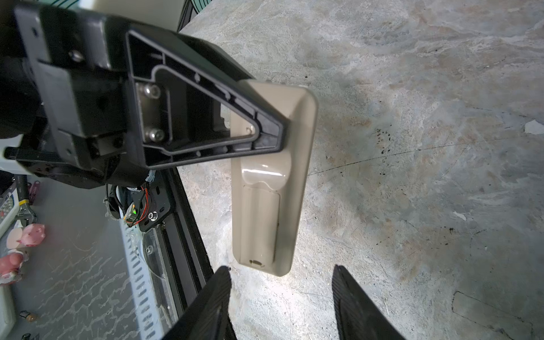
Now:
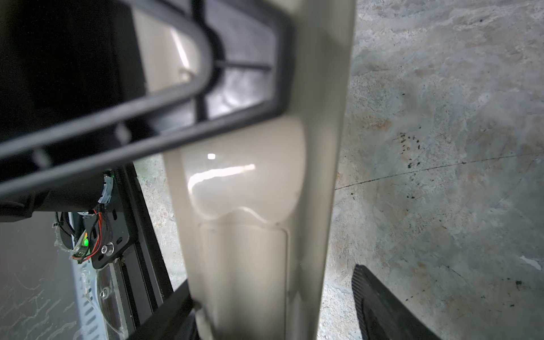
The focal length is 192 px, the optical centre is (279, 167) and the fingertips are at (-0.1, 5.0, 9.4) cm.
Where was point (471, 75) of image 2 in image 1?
[428, 88]
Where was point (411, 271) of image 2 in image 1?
[381, 225]
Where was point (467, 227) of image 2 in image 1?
[419, 193]
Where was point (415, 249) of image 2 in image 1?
[384, 209]
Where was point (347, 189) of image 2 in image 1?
[337, 169]
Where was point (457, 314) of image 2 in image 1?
[410, 252]
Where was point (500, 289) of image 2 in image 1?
[439, 234]
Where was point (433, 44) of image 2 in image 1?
[402, 66]
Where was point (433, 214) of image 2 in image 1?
[397, 185]
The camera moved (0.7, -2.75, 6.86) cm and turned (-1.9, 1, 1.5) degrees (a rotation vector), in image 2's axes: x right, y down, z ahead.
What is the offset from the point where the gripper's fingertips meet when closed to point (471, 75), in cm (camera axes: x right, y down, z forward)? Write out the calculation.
In image 1: (428, 88)
Lens distortion: small
Without the rotation = (428, 88) rotated by (1.9, -1, -1.5) degrees = (423, 78)
Shift in x = 423 − 471 = -48 px
Pixels from centre = 423 − 279 = 144 px
Depth = (focal length × move right − pixels from centre × move ahead) ÷ shift = (192 × 0.7 − 144 × 6.86) ÷ (-48) = (134.4 − 987.84) ÷ (-48) = -853.44 ÷ (-48) = 17.8 cm
Right of the camera ≈ 17.9 cm
Down from the camera ≈ -8.0 cm
From the fingertips = (right, down, depth) − fingertips = (17.9, -8.0, 17.8) − (-0.1, 5.0, 9.4) = (18.0, -13.0, 8.4) cm
Between the fingers? no
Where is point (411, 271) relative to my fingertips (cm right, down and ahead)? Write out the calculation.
In image 1: (381, 225)
Lens distortion: small
Without the rotation = (381, 225) rotated by (1.9, -1, -1.5) degrees = (377, 215)
Shift in y = 215 − 271 = -56 px
Pixels from centre = 215 − 167 = 48 px
Depth = (focal length × move down − pixels from centre × move ahead) ÷ shift = (192 × (-2.75) − 48 × 6.86) ÷ (-56) = (-528 − 329.28) ÷ (-56) = -857.28 ÷ (-56) = 15.3 cm
Right of the camera ≈ 10.5 cm
Down from the camera ≈ 7.8 cm
From the fingertips = (right, down, depth) − fingertips = (10.5, 7.8, 15.3) − (-0.1, 5.0, 9.4) = (10.6, 2.8, 5.9) cm
Between the fingers? no
